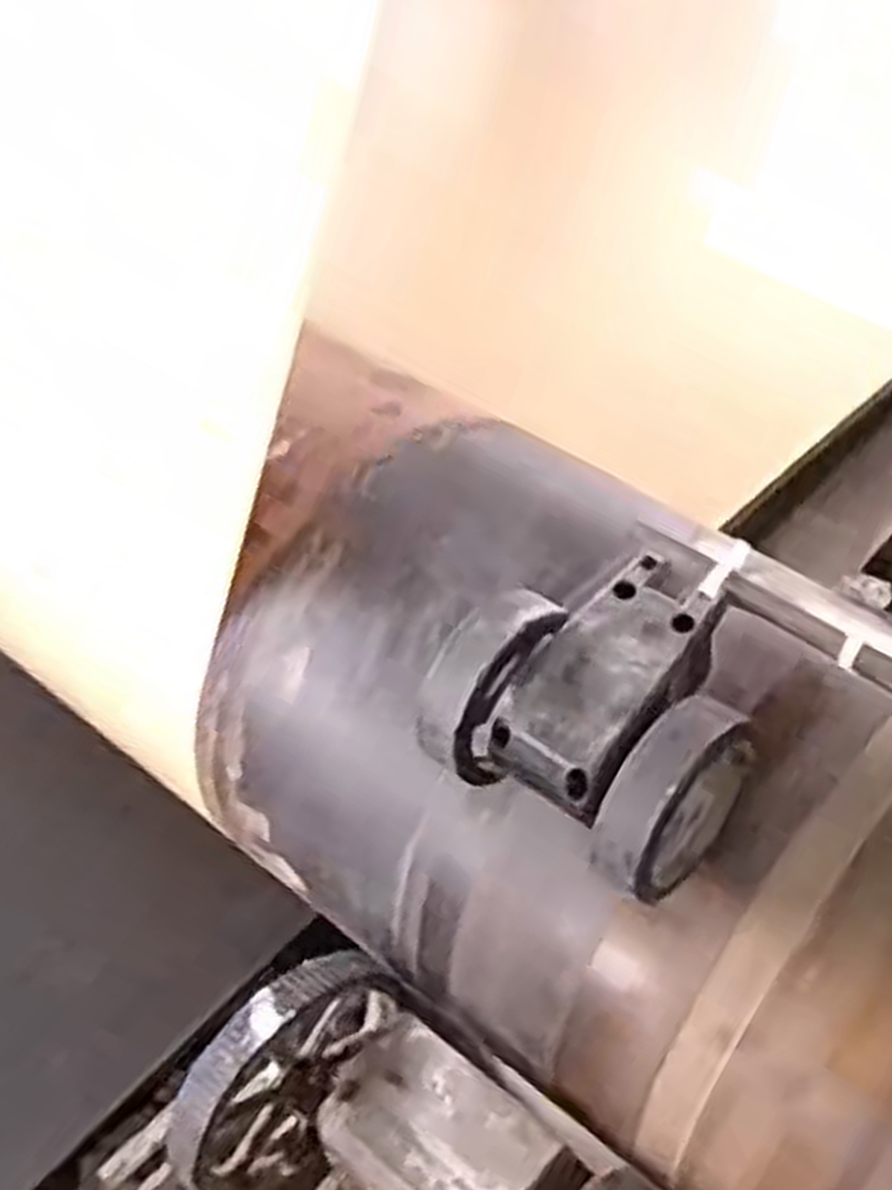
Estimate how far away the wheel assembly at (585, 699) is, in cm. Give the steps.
Opposite edges: (452, 629), (729, 819)
True size ≈ 10.6 cm
Size in pixels = √((729 − 452)² + (819 − 629)²) = 336 px
Focal length ≈ 1150 px
Distance from the camera = focal length × true size ÷ size in pixels = 1150 × 10.6 ÷ 336 = 36.3 cm
